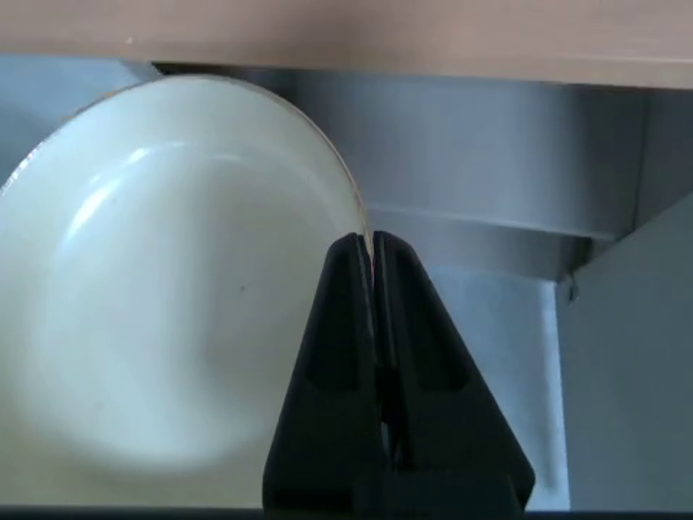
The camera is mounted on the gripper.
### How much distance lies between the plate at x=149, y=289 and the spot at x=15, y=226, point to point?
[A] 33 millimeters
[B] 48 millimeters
B

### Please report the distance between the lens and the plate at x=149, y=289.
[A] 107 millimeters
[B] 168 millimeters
B

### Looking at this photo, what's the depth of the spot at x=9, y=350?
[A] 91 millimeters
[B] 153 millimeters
B

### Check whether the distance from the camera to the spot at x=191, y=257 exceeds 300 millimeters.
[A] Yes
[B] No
B

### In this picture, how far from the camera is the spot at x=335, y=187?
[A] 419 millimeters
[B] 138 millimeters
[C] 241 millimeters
B

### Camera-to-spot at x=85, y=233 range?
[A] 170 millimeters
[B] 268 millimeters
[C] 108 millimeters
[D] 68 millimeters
A

